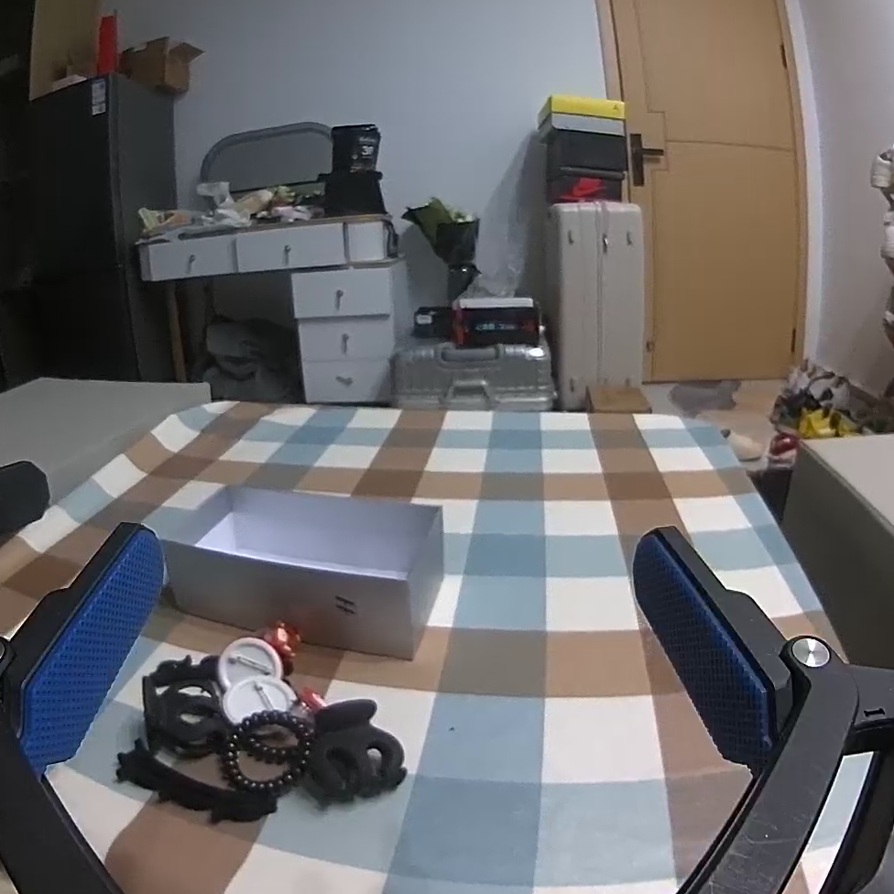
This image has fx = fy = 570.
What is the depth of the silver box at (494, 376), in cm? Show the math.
Real size ≈ 46.2 cm
Endpoints: (393, 376), (552, 376)
Size in the image = 552 − 393 = 159 px
Distance = focal length × real size ÷ size in the image = 570 × 46.2 ÷ 159 = 165.6 cm
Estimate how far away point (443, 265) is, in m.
2.187
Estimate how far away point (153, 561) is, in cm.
10.3
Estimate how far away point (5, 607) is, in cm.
34.6
